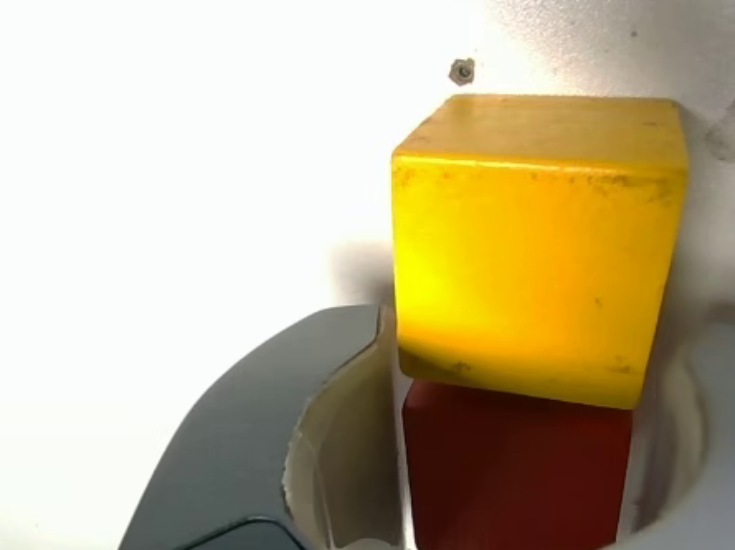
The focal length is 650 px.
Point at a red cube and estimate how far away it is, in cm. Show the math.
Location: (519, 474)
Endpoints: (409, 466), (622, 497)
Apparent size = √((622 - 409)² + (497 - 466)²) = 215 px
Real size ≈ 3.8 cm
Distance from the camera = focal length × real size / apparent size = 650 × 3.8 / 215 = 11.5 cm
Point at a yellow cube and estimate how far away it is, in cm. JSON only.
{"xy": [542, 240], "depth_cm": 9.3}
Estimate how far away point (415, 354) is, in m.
0.11
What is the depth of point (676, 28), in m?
0.10
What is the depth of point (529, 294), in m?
0.10
